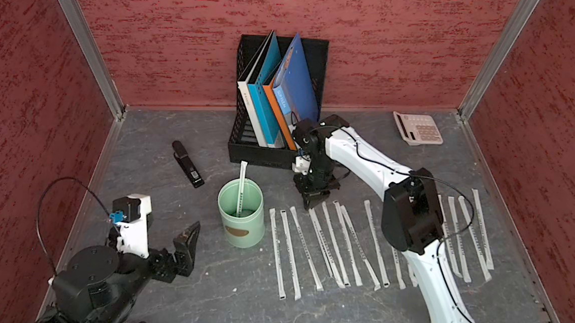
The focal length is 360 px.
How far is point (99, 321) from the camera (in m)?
0.465
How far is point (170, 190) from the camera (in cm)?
102.8
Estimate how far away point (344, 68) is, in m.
1.126
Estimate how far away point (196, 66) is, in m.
1.132
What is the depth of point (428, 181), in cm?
61.2
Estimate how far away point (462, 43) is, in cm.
106.1
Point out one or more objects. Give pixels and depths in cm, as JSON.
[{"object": "seventeenth wrapped straw", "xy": [244, 165], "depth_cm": 85.4}, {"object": "fourteenth wrapped straw", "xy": [289, 249], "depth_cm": 91.8}, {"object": "thirteenth wrapped straw", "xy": [314, 269], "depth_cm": 88.9}, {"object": "fifteenth wrapped straw", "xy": [273, 218], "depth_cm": 97.5}, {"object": "eleventh wrapped straw", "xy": [451, 202], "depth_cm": 100.7}, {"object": "twelfth wrapped straw", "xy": [476, 199], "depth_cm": 101.3}]
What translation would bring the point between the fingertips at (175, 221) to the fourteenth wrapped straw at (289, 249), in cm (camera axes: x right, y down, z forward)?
21.2, 13.0, 27.2
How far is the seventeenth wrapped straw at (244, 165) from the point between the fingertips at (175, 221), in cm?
24.9
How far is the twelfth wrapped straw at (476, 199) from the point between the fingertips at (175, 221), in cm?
82.3
